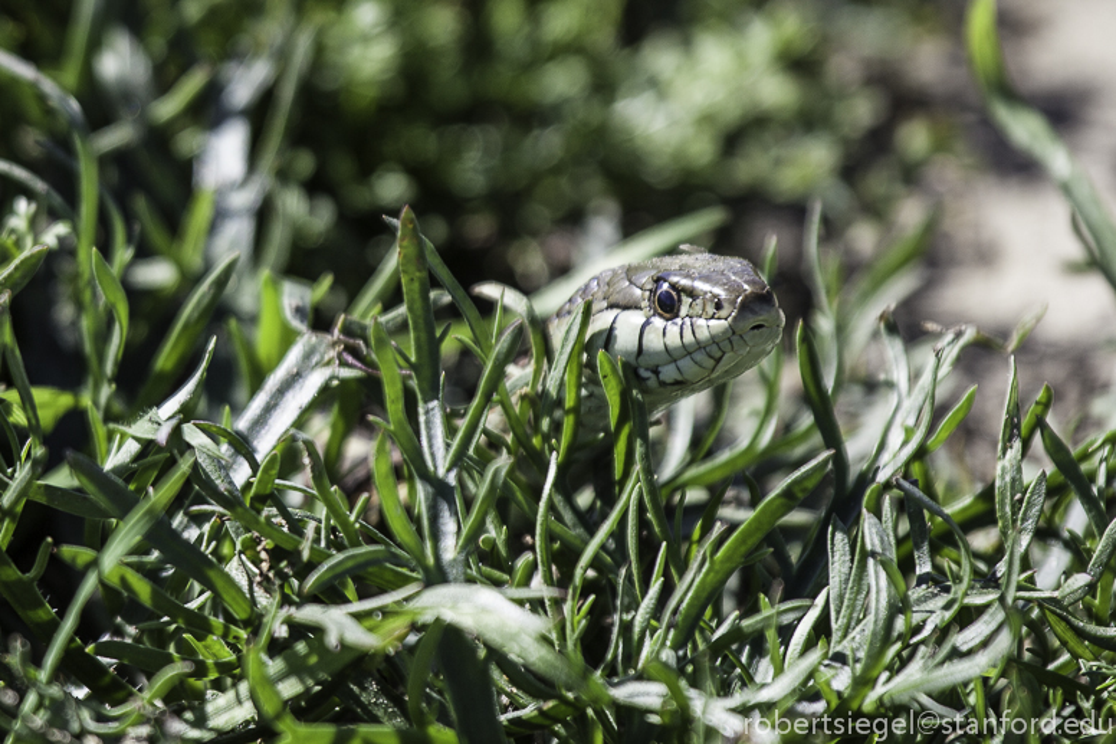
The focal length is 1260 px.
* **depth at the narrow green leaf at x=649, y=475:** 135 mm
